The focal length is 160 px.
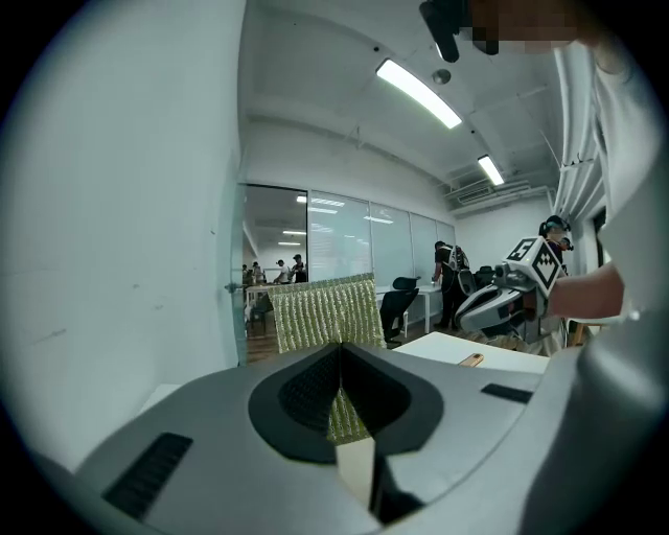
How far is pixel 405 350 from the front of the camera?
2.033ft

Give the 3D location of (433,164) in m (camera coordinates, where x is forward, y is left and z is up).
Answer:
(2.898, -2.196, 2.314)

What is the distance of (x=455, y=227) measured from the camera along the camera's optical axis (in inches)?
161.83

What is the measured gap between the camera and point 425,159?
2771mm

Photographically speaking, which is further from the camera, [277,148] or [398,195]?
[398,195]

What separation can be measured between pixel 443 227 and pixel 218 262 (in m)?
4.86

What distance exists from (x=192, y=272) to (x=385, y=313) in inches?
70.22

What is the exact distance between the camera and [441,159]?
2667 millimetres

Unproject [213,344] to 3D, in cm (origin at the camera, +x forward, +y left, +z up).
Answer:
(85.5, 83.8, -53.6)

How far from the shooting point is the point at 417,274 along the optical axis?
10.486ft

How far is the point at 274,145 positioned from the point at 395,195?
2423 millimetres

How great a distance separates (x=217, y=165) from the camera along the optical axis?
34.62 inches

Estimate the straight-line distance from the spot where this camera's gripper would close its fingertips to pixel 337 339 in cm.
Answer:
1.3

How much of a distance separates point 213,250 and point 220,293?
1.225ft

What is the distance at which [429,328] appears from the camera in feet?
8.46

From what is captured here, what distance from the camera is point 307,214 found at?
224.5 cm

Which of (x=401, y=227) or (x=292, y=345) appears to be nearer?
(x=292, y=345)

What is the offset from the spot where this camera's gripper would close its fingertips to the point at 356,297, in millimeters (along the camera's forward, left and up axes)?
(18, -9, 28)

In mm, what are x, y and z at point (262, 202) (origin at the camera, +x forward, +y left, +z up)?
(2084, 1069, 931)

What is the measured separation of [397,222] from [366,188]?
3.045 ft

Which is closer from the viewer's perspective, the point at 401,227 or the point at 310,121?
the point at 310,121

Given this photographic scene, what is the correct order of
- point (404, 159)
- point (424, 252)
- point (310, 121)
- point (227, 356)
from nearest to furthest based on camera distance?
1. point (227, 356)
2. point (310, 121)
3. point (404, 159)
4. point (424, 252)

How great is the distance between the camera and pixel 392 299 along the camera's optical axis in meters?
1.64

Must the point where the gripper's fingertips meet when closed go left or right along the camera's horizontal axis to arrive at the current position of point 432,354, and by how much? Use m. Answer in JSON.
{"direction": "right", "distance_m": 0.396}

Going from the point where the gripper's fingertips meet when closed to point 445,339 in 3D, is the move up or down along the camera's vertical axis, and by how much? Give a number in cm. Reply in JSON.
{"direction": "down", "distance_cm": 31.7}

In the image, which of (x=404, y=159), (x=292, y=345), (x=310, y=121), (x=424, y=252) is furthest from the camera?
(x=424, y=252)

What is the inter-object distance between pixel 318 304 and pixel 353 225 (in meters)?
2.58
